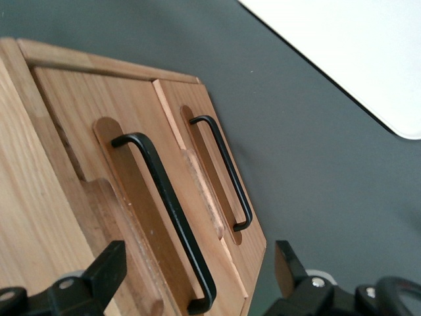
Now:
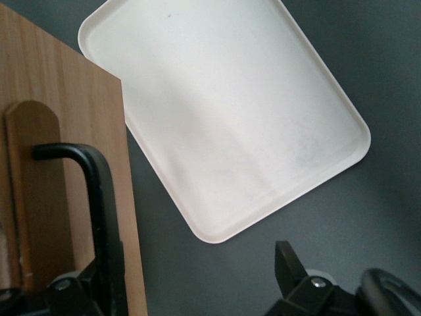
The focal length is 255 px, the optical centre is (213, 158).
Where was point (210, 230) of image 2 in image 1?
[412, 129]
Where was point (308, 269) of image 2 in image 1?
on the gripper
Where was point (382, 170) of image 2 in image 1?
out of view
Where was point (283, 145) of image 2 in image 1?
out of view
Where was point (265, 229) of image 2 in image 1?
out of view
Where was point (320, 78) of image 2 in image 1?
out of view
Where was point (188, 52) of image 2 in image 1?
out of view
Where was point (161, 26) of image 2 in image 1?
out of view
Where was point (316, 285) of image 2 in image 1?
on the gripper
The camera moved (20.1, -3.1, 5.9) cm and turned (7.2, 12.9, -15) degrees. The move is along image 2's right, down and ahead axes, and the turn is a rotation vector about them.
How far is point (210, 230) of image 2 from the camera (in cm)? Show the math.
Match in image 1: (412, 129)
Lens distortion: small
Without the rotation = (412, 129) rotated by (-7.2, -12.9, 15) degrees = (330, 202)
Parallax in x = 330 - 210 = 120 px
Pixels from centre = 330 - 213 = 117 px
Depth = (focal length · move right - pixels from centre · move ahead) / parallax = (255 · 20.1 - 117 · 5.9) / 120 = (5125.5 - 690.3) / 120 = 4435.2 / 120 = 37.0 cm
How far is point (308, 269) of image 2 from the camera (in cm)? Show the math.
Match in image 1: it moves with the camera, so can't triangulate
Depth by eye ≈ 34.4 cm
